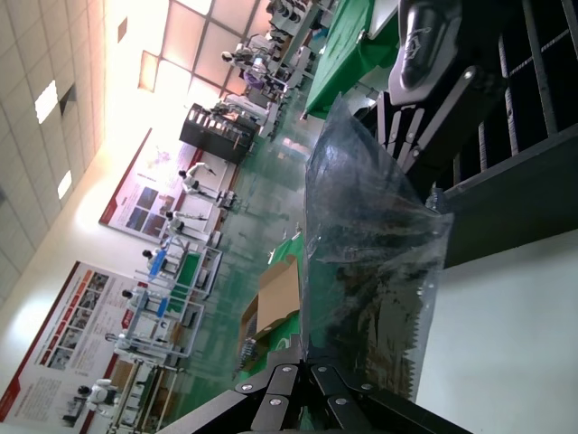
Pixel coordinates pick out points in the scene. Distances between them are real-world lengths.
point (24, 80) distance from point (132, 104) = 3.856 m
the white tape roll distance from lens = no white tape roll in this image
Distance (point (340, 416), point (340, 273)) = 0.085 m
